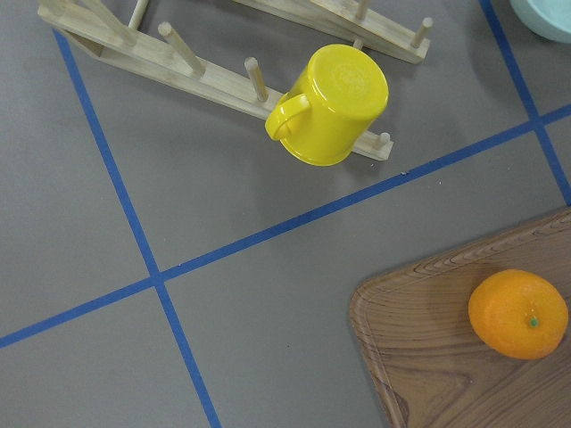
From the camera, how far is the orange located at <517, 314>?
0.329 m
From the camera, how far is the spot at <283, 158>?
0.406 m
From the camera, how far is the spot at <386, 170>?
0.402 m
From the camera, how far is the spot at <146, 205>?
0.412 m
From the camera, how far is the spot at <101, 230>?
0.414 m
